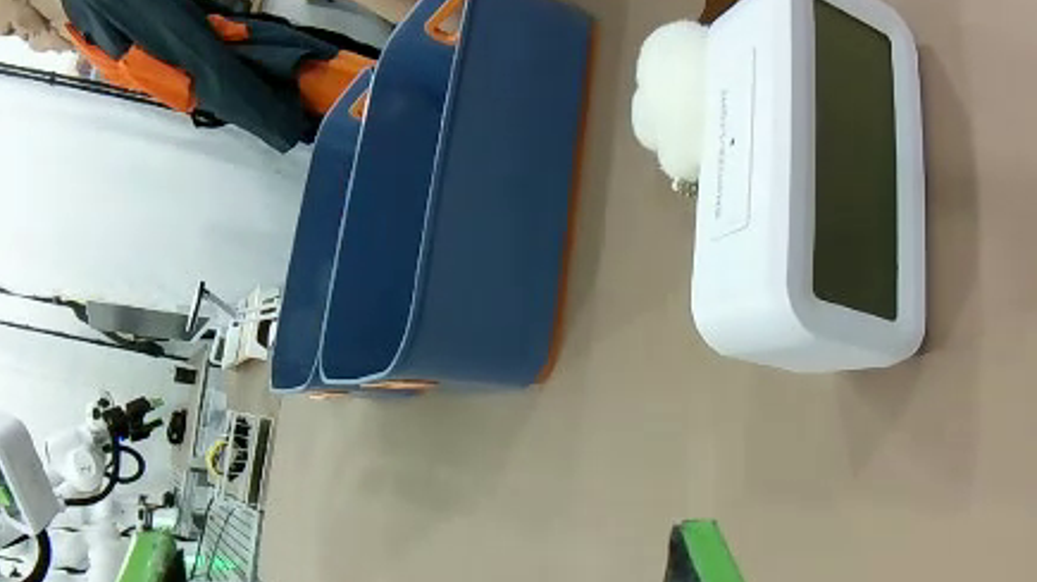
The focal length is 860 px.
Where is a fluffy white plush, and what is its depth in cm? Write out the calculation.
Location: (668, 75)
Edges: (667, 172), (670, 24)
Size in pixels = sqrt((670 - 667)^2 + (172 - 24)^2) = 148 px
True size ≈ 7.1 cm
Depth = focal length * true size / size in pixels = 860 * 7.1 / 148 = 41.3 cm
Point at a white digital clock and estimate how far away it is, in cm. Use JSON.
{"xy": [811, 180], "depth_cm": 25.3}
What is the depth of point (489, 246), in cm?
49.5
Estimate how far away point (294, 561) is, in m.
1.02
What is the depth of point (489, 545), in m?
0.54
